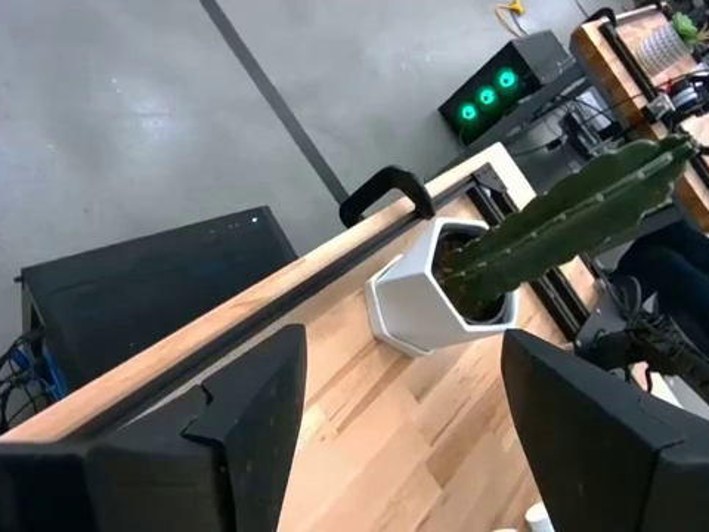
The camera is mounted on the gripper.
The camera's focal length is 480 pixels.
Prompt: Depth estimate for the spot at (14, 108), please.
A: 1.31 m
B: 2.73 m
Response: A: 1.31 m

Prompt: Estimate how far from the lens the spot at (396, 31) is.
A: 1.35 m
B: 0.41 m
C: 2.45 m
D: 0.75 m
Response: C: 2.45 m

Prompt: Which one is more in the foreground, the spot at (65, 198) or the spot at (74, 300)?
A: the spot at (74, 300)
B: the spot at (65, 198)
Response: A: the spot at (74, 300)

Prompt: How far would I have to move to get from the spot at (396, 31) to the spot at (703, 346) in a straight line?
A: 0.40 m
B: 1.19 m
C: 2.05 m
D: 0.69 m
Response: C: 2.05 m

